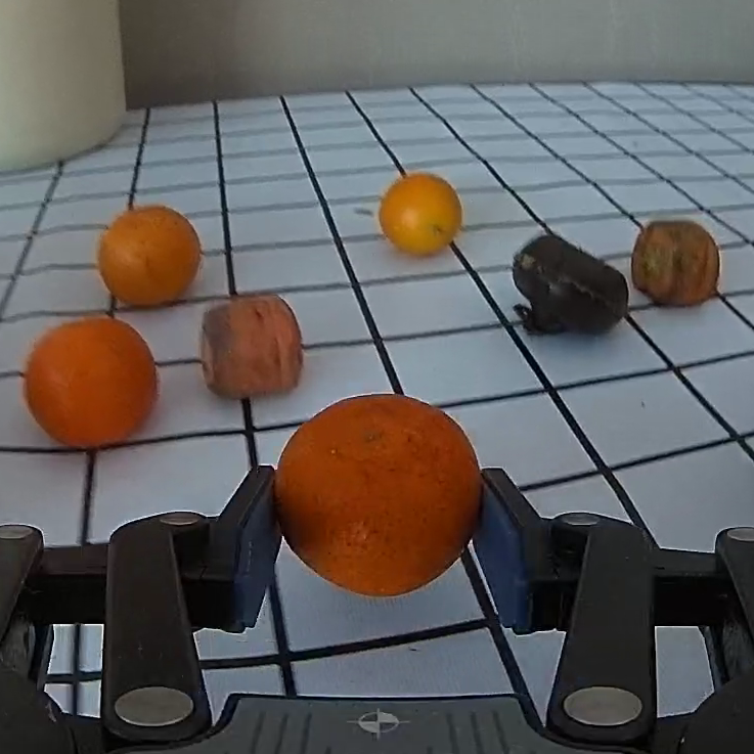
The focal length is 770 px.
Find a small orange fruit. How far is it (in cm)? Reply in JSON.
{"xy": [92, 372], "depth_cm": 20.0}
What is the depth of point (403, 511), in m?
0.127
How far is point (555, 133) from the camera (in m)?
0.468
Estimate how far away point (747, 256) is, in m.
0.324
